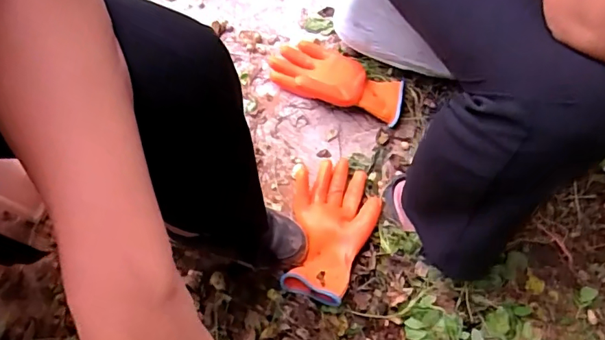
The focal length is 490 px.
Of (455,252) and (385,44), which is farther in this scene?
(385,44)

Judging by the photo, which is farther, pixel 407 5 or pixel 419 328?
pixel 419 328

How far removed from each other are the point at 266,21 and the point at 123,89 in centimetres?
75.1

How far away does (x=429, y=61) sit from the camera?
2.599 feet

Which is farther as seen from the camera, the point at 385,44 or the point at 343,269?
the point at 385,44

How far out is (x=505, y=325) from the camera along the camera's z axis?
690 mm

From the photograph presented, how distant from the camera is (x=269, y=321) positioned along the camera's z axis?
0.708 m

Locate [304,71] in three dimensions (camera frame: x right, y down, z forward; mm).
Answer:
(4, -181, 907)

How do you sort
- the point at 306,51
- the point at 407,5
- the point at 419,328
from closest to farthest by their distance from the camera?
the point at 407,5
the point at 419,328
the point at 306,51

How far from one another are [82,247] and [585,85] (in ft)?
1.303

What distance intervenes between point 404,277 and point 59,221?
1.834 ft

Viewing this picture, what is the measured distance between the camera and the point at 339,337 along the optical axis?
0.727 meters

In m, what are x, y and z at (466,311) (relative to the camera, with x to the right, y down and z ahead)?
(0.237, 0.206, 0.715)

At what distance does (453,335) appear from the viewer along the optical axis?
68.4 centimetres

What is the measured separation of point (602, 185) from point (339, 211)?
1.549ft

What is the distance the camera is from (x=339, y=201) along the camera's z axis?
80.9cm

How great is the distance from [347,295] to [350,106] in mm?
339

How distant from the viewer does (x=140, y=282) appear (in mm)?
251

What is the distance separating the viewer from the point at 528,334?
687 millimetres

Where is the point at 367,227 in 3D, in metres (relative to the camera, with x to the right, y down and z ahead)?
(0.100, 0.090, 0.764)

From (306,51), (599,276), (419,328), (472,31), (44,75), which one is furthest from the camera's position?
(306,51)

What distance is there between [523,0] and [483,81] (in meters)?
0.093

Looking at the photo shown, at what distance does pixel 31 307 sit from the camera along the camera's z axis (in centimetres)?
73.8
